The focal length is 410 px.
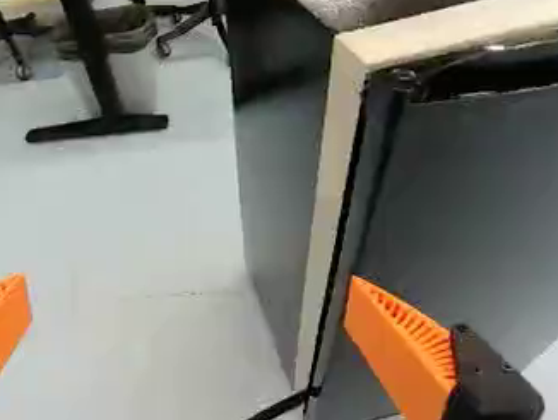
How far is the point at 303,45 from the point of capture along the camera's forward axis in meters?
0.384

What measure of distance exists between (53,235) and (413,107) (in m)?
1.186

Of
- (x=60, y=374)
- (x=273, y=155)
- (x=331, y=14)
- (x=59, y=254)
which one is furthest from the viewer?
(x=59, y=254)

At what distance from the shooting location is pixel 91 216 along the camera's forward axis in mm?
1220

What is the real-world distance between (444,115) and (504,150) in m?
0.080

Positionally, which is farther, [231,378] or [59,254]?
[59,254]

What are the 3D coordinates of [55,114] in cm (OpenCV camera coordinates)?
(-95.2, -41.2, 159.2)

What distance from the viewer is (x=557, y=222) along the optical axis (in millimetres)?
479

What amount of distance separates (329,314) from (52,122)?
4.953 feet

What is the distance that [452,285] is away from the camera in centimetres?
51.1

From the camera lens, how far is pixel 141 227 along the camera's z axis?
3.929 feet

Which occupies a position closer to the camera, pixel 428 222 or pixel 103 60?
pixel 428 222

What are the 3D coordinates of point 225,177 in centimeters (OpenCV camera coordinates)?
(-17.9, -10.6, 134.4)

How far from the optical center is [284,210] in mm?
592

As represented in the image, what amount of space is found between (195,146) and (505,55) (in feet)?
4.028

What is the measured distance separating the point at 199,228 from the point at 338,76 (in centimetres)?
91.9

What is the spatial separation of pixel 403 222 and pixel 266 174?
0.957ft

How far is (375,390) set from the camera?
28.91 inches

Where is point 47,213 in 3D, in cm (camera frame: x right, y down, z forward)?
(-75.8, 1.5, 122.6)

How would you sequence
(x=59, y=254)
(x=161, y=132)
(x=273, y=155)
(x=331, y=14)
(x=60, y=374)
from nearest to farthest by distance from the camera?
(x=331, y=14)
(x=273, y=155)
(x=60, y=374)
(x=59, y=254)
(x=161, y=132)

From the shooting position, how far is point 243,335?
992mm

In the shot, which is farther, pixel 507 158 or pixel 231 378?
pixel 231 378

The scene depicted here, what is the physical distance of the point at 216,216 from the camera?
1.231 meters
